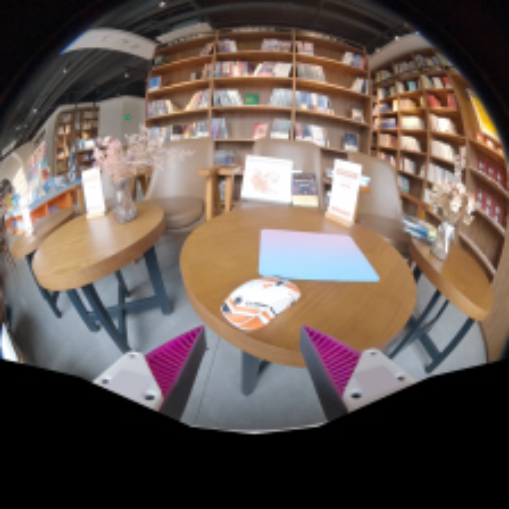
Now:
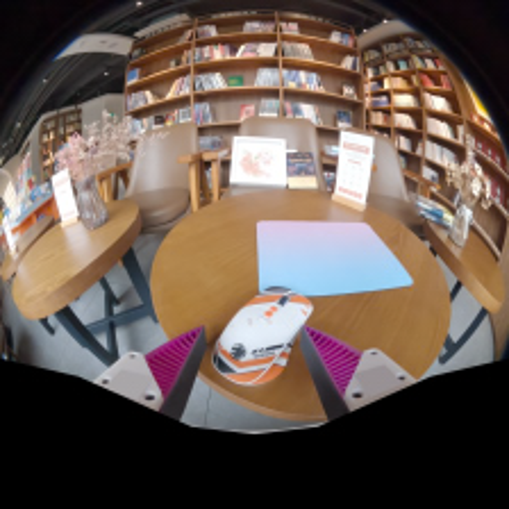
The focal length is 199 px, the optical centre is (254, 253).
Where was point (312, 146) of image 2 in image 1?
[316, 168]
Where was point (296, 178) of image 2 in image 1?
[299, 196]
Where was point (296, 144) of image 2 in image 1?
[302, 165]
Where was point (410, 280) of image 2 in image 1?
[377, 278]
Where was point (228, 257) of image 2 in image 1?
[238, 252]
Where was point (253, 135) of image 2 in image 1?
[264, 155]
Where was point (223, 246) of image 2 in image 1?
[235, 244]
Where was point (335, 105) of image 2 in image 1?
[343, 128]
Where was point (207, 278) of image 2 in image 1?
[223, 263]
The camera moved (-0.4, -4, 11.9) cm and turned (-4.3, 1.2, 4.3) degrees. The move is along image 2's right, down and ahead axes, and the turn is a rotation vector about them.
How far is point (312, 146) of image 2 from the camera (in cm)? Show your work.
Same point in image 1: (316, 168)
Lens distortion: too large to triangulate
Depth ≈ 97.1 cm
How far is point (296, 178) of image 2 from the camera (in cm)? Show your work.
Same point in image 1: (299, 196)
Lens distortion: too large to triangulate
Depth ≈ 94.8 cm
